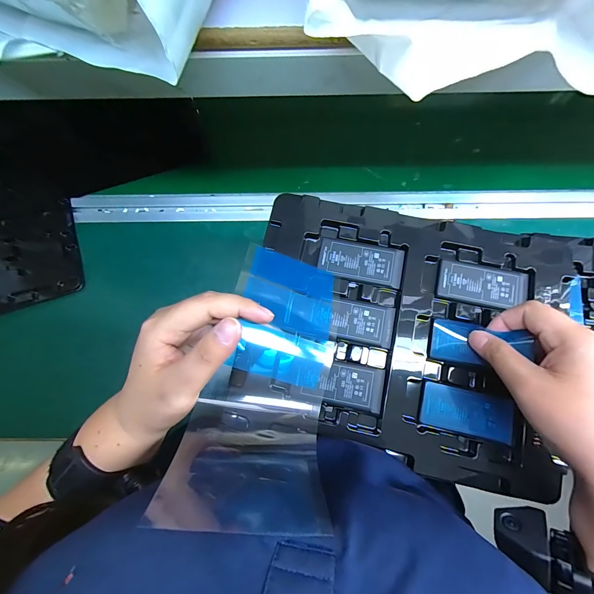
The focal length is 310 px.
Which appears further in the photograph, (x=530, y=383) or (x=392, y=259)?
(x=392, y=259)

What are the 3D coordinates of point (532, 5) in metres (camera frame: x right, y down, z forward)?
(0.172, -0.213, 0.226)

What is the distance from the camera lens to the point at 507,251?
27.8 cm

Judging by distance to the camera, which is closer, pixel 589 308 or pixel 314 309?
pixel 314 309

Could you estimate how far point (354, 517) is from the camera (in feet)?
0.48

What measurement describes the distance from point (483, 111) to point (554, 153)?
130 mm

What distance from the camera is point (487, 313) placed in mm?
273

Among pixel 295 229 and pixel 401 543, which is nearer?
pixel 401 543

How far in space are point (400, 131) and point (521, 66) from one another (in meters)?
0.32

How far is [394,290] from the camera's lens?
0.28 m

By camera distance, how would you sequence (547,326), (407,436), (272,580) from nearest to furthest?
1. (272,580)
2. (547,326)
3. (407,436)

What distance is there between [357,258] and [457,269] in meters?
0.09

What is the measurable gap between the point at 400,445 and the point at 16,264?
55.2 centimetres

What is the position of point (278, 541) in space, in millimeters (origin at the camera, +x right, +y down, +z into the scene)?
(-8, 110, 139)

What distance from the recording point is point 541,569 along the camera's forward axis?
0.615 ft

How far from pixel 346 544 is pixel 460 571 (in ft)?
0.15

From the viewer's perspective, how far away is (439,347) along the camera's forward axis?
26.8 centimetres

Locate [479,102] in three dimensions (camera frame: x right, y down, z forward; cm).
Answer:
(26.5, -28.3, 45.0)

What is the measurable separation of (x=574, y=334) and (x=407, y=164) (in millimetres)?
376

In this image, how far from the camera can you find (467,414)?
257 mm

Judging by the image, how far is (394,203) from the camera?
0.46 m

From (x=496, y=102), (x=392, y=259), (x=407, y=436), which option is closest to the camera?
(x=407, y=436)

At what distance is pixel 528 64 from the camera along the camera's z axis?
18.0 cm
